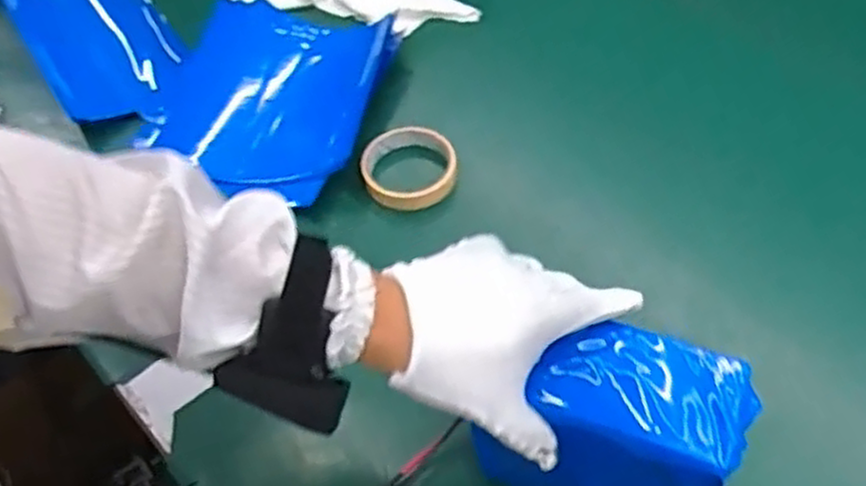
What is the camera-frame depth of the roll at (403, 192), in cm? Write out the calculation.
Edges: (359, 169), (458, 169)
Physical size across the line of sight ≈ 9.2 cm
Size in the image = 458 - 359 = 99 px
Focal length ≈ 760 px
Depth = focal length * physical size / size in the image = 760 * 9.2 / 99 = 70.6 cm
